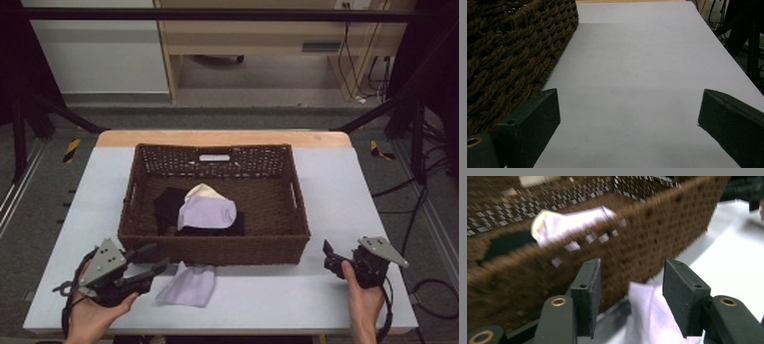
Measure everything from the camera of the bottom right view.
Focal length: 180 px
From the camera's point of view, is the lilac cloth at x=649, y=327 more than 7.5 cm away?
Yes.
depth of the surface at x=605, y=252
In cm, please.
The surface at x=605, y=252 sits about 14.2 cm away.
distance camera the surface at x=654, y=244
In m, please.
The camera is 0.199 m from the surface at x=654, y=244.
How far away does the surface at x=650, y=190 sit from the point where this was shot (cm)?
It's roughly 38.3 cm from the lens.
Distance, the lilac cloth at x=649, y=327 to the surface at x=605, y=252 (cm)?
Roughly 9.2 cm in a straight line.
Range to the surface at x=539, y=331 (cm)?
5.2 cm or so.
